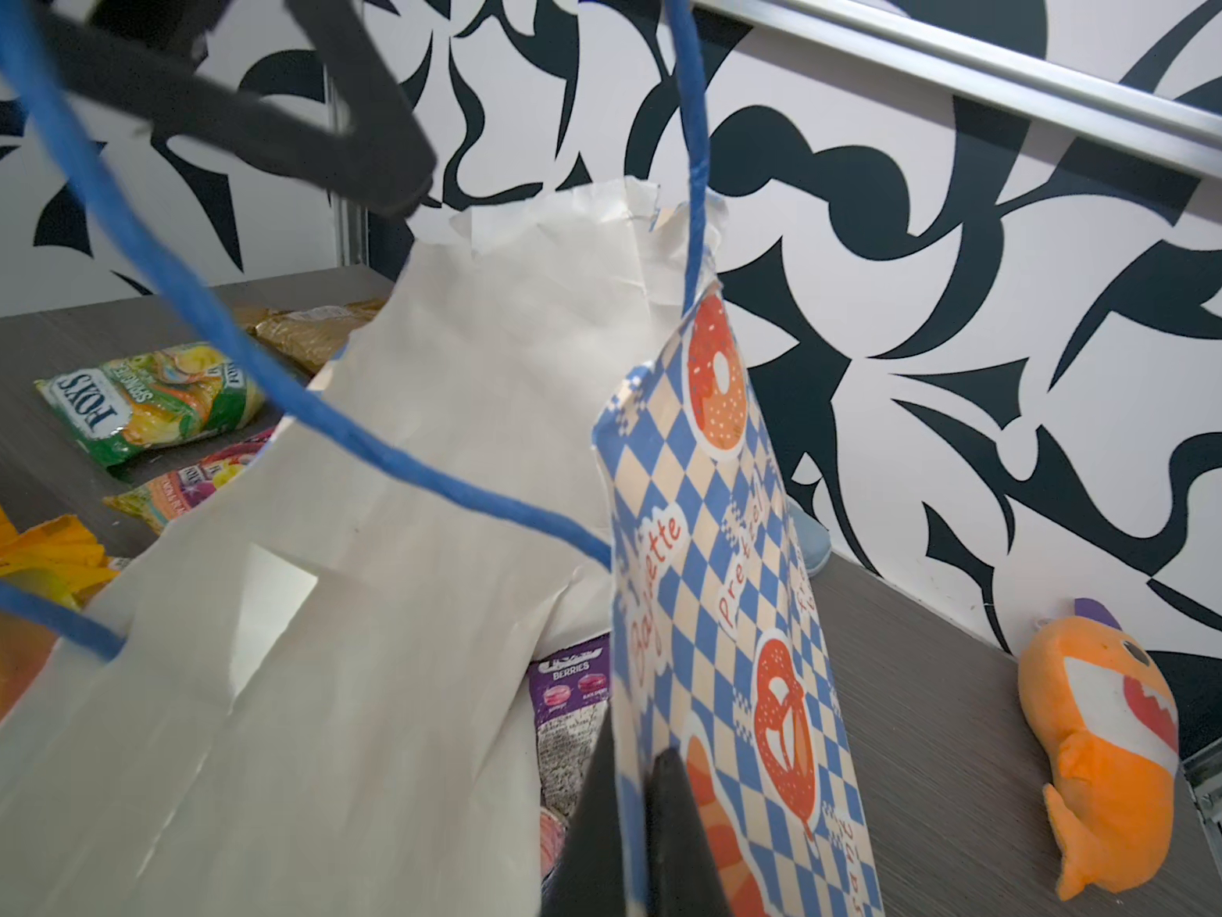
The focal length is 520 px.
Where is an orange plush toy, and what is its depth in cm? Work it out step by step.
Position in the image: (1095, 692)
Endpoints: (1048, 755), (1175, 731)
Apparent span = sqrt((1175 - 1048)^2 + (755 - 731)^2) = 129 px
Real span ≈ 10.3 cm
Depth = focal length * real span / apparent span = 520 * 10.3 / 129 = 41.5 cm
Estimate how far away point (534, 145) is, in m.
0.619
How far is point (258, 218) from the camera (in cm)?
67.4
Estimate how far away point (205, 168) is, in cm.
61.2
